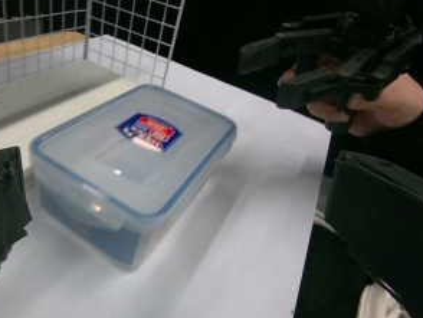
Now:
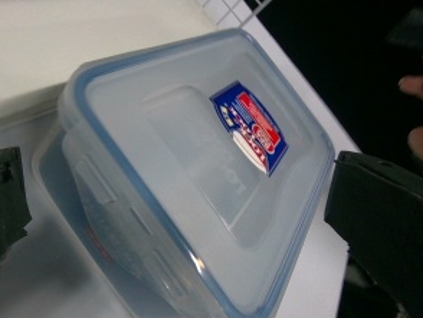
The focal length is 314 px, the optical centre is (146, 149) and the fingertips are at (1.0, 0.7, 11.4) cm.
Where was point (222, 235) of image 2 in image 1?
[126, 184]
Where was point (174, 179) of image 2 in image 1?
[92, 167]
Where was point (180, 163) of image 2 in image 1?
[96, 160]
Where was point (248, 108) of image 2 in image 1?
[146, 123]
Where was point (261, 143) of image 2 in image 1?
[156, 138]
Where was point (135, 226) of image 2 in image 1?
[79, 196]
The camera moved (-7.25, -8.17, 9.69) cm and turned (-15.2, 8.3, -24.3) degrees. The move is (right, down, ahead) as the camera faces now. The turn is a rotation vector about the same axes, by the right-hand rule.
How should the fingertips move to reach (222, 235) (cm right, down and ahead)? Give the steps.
Match in image 1: (126, 184)
Lens distortion: small
With the camera's turn undone = (126, 184) rotated by (15.2, -8.3, 24.3) degrees = (85, 81)
Parallax in y = 81 - 235 = -154 px
Pixels from centre = 81 - 149 = -68 px
Depth = (focal length × move down - pixels from centre × move ahead) / parallax = (314 × (-8.17) - (-68) × 9.69) / (-154) = (-2565.38 - (-658.92)) / (-154) = -1906.46 / (-154) = 12.4 cm
Right of the camera = (x - centre x) × depth / focal length = (222 - 146) × 12.4 / 314 = 3.0 cm
Down from the camera = (y - centre y) × depth / focal length = (235 - 149) × 12.4 / 314 = 3.4 cm
Offset = (right, down, depth) - fingertips = (3.0, 3.4, 12.4) - (1.0, 0.7, 11.4) = (2.0, 2.7, 1.0) cm
Between the fingers? no
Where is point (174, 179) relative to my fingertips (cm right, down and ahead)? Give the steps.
Match in image 1: (92, 167)
Lens distortion: small
With the camera's turn undone = (92, 167) rotated by (15.2, -8.3, 24.3) degrees = (58, 48)
Parallax in y = 48 - 179 = -131 px
Pixels from centre = 48 - 149 = -101 px
Depth = (focal length × move down - pixels from centre × move ahead) / parallax = (314 × (-8.17) - (-101) × 9.69) / (-131) = (-2565.38 - (-978.69)) / (-131) = -1586.69 / (-131) = 12.1 cm
Right of the camera = (x - centre x) × depth / focal length = (174 - 146) × 12.1 / 314 = 1.1 cm
Down from the camera = (y - centre y) × depth / focal length = (179 - 149) × 12.1 / 314 = 1.2 cm
Offset = (right, down, depth) - fingertips = (1.1, 1.2, 12.1) - (1.0, 0.7, 11.4) = (0.1, 0.5, 0.7) cm
Between the fingers? maybe
